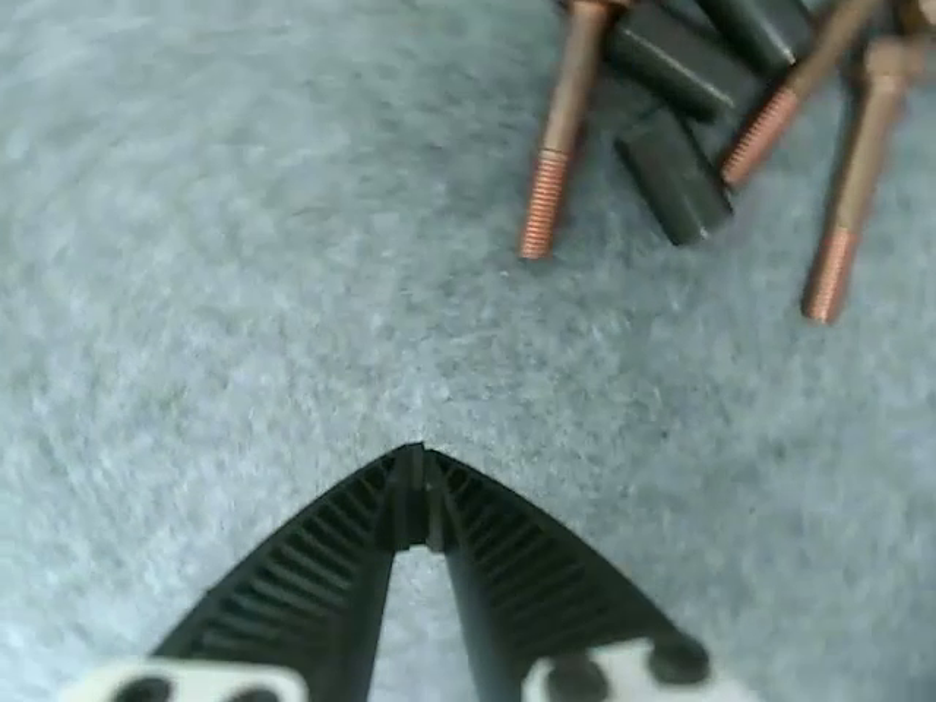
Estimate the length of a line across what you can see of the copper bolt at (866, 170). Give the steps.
Actual size: about 7.4 cm
Opposite edges: (828, 323), (900, 41)
Size in the image = sqrt((900 - 828)^2 + (323 - 41)^2) = 291 px
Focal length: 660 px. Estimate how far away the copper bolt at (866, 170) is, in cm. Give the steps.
Distance = focal length * actual size / size in the image = 660 * 7.4 / 291 = 16.8 cm
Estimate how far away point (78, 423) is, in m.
0.204
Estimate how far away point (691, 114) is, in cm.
17.3
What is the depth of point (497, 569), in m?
0.097
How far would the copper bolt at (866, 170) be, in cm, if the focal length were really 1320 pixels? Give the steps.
Distance = focal length * actual size / size in the image = 1320 * 7.4 / 291 = 33.6 cm
